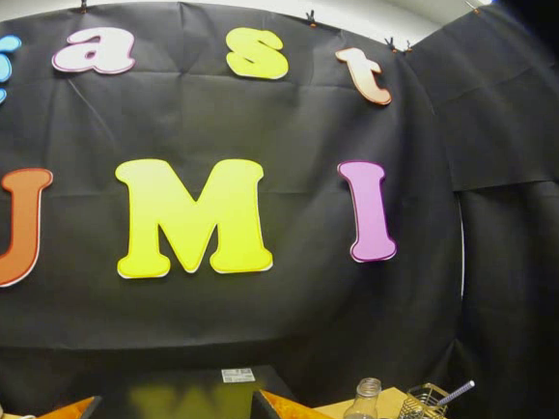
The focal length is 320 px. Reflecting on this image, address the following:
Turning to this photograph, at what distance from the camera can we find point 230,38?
0.802 meters

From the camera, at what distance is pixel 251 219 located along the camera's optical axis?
2.204 feet

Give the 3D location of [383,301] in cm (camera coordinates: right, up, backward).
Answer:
(29.0, -25.3, -75.7)

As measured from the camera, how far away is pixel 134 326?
0.507 metres

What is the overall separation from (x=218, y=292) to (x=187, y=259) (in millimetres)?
100

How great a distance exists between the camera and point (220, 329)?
574mm

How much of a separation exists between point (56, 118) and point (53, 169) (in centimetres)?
15.7

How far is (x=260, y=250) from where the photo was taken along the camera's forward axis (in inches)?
25.97

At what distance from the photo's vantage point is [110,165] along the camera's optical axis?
1.922 feet

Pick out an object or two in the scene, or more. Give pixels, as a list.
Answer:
- wire holder (423,408)

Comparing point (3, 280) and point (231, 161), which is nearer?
point (3, 280)

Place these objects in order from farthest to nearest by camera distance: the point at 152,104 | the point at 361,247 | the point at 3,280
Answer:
the point at 361,247
the point at 152,104
the point at 3,280

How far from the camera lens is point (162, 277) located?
56.0 centimetres

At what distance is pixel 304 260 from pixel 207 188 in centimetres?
28.0

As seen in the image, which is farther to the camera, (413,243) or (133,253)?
(413,243)

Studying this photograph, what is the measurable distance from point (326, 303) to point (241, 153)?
1.444 feet

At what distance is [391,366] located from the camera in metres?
0.737

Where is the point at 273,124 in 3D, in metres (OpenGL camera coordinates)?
(-0.002, 0.249, -0.773)
